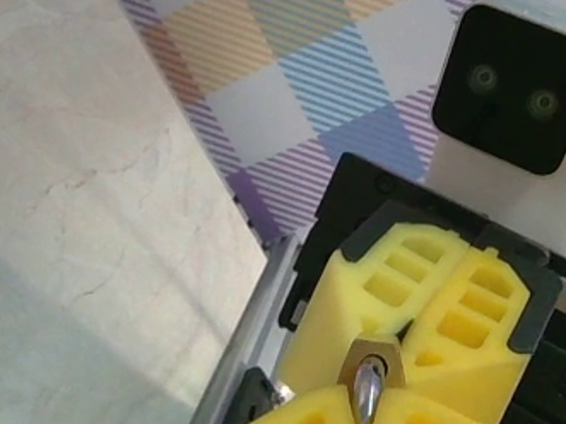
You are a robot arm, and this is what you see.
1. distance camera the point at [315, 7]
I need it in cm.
64.5 cm or so.
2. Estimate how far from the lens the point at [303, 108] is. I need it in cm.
The point at [303, 108] sits about 69.1 cm away.
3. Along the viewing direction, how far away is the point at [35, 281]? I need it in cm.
Somewhere near 39.7 cm.
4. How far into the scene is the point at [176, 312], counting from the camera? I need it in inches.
That's 19.9 in.
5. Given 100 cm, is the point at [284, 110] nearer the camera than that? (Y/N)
Y
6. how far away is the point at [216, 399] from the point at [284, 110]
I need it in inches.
~12.3 in
